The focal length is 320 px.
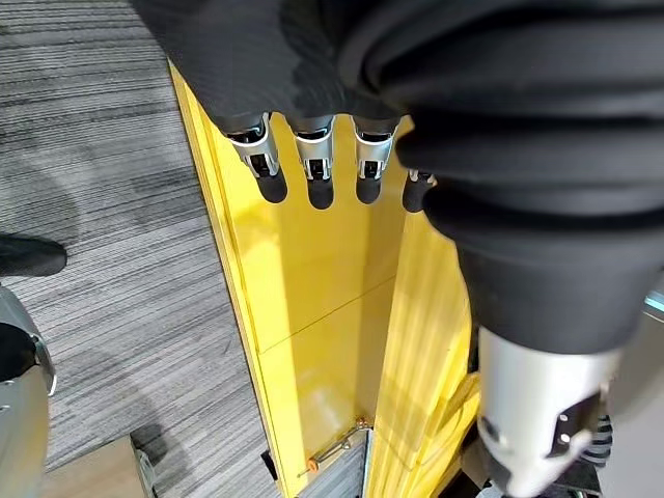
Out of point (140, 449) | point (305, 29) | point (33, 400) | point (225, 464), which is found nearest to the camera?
point (305, 29)

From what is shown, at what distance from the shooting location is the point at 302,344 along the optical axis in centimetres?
77.5

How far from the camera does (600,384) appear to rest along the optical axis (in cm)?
7.7

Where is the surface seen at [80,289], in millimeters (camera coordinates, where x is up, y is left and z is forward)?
(-39, 481, 608)

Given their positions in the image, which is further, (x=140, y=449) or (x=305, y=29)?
(x=140, y=449)

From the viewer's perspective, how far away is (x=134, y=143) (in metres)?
0.561

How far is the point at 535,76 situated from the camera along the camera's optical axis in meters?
0.044

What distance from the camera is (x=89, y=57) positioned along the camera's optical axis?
480mm

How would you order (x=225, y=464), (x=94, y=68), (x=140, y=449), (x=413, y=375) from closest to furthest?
(x=413, y=375) < (x=94, y=68) < (x=140, y=449) < (x=225, y=464)

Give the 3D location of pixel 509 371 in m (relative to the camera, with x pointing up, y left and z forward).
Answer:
(-0.026, -0.042, 0.082)

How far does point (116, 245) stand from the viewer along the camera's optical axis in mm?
613

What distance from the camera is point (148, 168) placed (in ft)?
1.942

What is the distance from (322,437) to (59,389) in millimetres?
712

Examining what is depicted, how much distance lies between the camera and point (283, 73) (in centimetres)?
7.4

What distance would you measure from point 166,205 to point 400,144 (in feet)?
2.226

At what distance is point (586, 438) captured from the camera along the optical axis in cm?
8.8

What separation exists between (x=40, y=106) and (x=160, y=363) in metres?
0.565

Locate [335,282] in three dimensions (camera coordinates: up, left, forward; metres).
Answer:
(-0.033, 0.009, 0.756)

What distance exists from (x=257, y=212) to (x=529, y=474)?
0.500 m

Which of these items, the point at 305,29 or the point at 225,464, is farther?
the point at 225,464

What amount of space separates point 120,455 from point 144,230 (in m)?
0.548

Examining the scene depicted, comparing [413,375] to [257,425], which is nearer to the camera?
[413,375]

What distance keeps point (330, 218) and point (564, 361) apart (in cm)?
59.6
